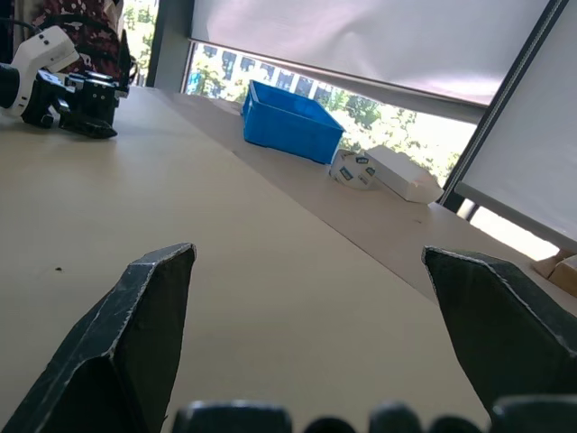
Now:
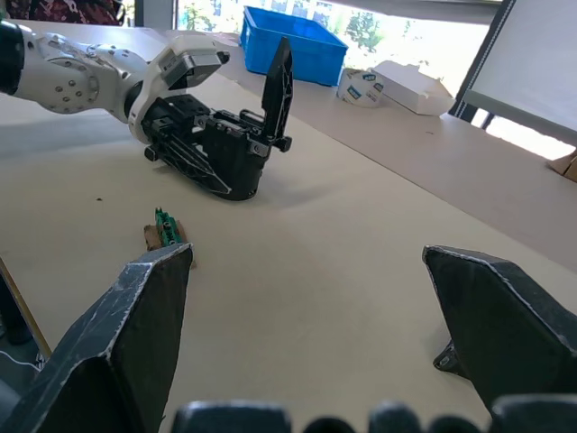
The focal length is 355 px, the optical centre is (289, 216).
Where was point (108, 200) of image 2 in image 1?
[71, 269]
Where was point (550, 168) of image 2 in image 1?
[534, 269]
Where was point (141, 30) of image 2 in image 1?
[148, 89]
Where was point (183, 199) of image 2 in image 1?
hidden
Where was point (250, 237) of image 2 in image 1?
[217, 328]
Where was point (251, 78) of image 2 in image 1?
[247, 149]
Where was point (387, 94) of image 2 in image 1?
[378, 177]
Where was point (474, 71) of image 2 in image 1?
[462, 165]
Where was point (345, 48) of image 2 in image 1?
[341, 130]
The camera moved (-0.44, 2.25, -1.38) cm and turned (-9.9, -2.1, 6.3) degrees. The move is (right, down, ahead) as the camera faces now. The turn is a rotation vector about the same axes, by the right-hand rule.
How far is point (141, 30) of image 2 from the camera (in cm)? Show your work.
In image 1: (148, 89)
Lens distortion: small
With the camera's turn undone = (148, 89) rotated by (9.9, 2.1, -6.3) degrees = (135, 34)
Disparity in x = 135 − 141 = -6 px, too small to triangulate
Depth ≈ 73.5 cm
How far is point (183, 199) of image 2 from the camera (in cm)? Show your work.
In image 1: hidden, so can't triangulate
Depth ≈ 29.0 cm
